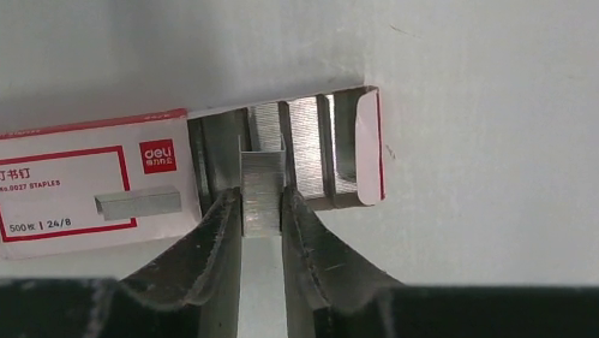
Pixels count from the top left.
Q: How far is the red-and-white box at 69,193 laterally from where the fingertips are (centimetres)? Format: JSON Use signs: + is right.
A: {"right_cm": -5.9}
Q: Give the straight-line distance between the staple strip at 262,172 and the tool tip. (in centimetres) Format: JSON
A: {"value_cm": 1.2}
